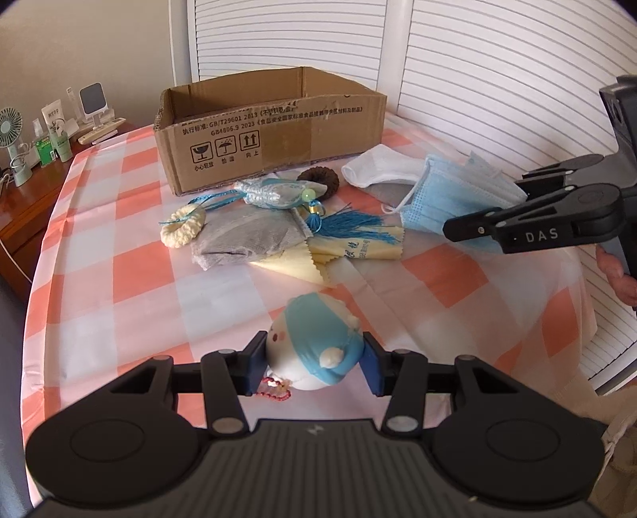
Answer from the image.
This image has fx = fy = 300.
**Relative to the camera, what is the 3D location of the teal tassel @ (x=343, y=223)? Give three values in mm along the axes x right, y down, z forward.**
(23, -37, 243)

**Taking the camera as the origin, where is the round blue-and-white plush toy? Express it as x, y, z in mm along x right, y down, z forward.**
(0, 29, 122)

